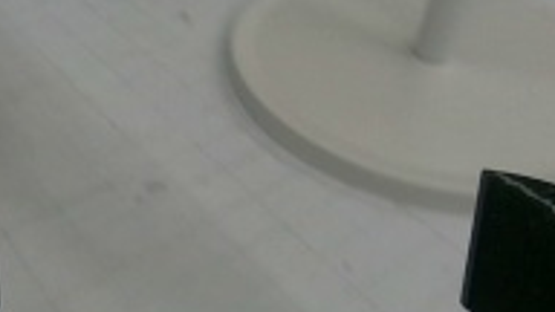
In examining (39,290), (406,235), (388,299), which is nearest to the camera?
(39,290)

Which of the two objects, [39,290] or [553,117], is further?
[553,117]

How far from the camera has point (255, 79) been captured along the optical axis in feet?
1.016

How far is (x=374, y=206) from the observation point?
269 mm

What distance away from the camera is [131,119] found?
29.1cm

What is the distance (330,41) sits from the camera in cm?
34.4

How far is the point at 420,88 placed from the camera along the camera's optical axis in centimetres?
32.1

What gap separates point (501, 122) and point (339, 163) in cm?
8.3

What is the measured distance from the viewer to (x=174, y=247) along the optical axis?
0.775ft

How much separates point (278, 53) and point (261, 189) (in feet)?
0.301

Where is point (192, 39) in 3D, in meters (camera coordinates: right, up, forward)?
(-0.048, 0.065, 0.351)

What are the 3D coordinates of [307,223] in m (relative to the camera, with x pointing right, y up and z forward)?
(0.011, -0.027, 0.256)

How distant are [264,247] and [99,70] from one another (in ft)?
0.455

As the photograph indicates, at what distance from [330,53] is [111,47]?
0.383ft

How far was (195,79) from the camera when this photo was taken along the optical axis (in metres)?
0.322

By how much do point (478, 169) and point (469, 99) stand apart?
0.051 m

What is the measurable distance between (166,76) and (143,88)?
1.6 centimetres

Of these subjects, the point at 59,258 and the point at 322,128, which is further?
the point at 322,128

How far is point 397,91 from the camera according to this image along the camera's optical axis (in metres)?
0.317

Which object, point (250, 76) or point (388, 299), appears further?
point (250, 76)

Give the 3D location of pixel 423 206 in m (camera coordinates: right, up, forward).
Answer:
(0.058, -0.021, 0.273)

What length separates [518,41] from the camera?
14.46 inches

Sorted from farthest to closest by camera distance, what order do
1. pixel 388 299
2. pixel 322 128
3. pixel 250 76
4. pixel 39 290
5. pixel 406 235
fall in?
pixel 250 76 > pixel 322 128 > pixel 406 235 > pixel 388 299 > pixel 39 290
